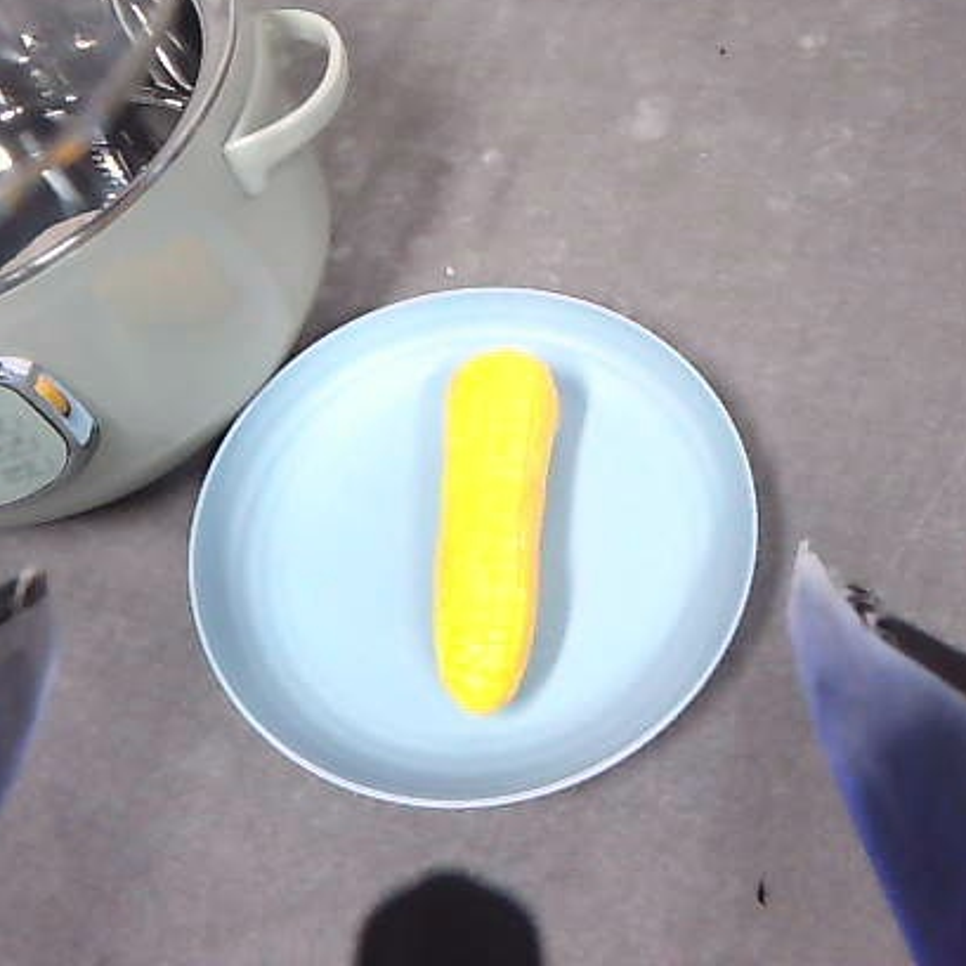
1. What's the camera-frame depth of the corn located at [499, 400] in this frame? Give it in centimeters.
37.7
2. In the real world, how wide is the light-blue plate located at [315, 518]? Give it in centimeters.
19.6
